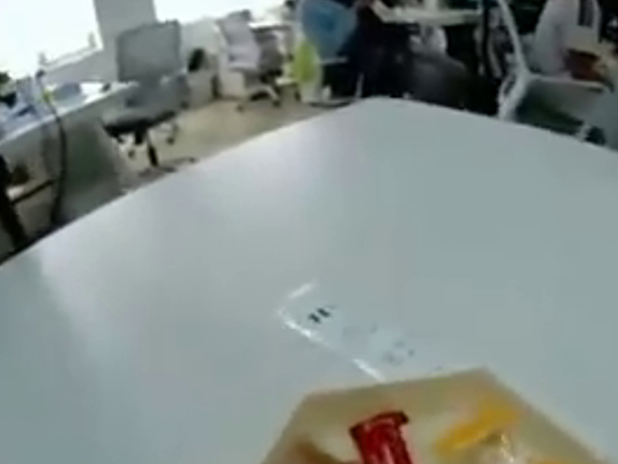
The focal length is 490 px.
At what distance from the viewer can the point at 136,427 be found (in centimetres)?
33.5

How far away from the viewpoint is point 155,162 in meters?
2.842

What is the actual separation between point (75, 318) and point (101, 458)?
0.209m

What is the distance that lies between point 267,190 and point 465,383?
45.4cm

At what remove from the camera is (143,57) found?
2.776 metres

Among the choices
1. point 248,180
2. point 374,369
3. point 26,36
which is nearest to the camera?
point 374,369

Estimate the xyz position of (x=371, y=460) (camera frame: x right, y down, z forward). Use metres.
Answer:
(0.035, 0.130, 0.259)

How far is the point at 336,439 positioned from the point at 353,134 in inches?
25.25

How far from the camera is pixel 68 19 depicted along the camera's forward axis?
393.8 cm

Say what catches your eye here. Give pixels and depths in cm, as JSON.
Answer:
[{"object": "beige hexagonal tray", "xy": [581, 460], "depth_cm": 22.0}]

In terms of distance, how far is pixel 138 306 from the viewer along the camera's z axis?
0.479m

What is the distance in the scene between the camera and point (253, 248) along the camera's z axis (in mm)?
543

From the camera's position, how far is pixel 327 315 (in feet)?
1.369

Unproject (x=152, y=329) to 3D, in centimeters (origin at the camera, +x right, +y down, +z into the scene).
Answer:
(-14.8, 8.7, 44.1)

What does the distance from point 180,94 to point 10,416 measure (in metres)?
2.485

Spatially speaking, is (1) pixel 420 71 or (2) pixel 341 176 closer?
(2) pixel 341 176

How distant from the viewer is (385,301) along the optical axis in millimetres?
423

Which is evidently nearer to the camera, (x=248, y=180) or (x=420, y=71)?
(x=248, y=180)
